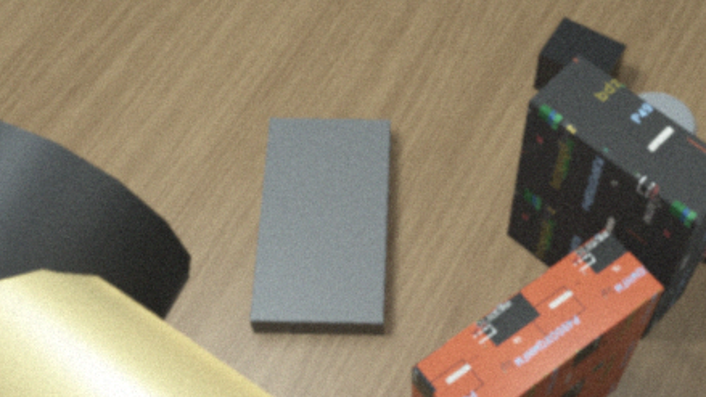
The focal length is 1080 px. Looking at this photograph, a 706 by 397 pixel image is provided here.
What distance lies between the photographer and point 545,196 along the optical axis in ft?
2.806

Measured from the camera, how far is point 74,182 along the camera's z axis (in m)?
0.368

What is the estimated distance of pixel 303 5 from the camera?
3.600 feet

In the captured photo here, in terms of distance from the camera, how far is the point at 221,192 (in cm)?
99.2

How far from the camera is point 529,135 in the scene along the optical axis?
81.1cm

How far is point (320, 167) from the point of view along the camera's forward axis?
3.176 ft

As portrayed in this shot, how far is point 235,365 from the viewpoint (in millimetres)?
905

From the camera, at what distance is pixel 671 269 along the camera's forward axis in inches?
30.95
